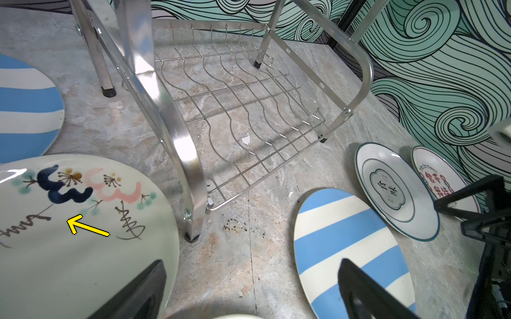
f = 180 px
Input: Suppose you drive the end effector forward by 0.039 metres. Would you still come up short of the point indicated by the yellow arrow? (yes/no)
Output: Yes
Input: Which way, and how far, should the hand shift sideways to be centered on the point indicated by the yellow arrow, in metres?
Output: left by 0.171
